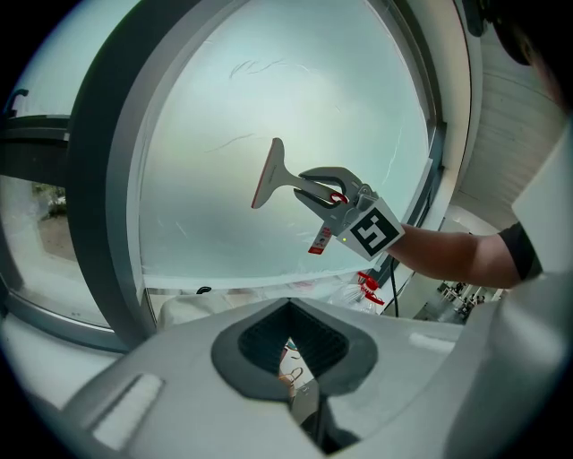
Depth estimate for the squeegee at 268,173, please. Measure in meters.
0.25 m
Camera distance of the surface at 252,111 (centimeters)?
21 cm
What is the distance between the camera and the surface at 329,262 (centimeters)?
62 cm
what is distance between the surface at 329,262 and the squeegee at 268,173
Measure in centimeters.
51 cm
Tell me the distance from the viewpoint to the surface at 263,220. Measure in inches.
13 in
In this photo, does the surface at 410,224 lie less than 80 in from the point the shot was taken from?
yes
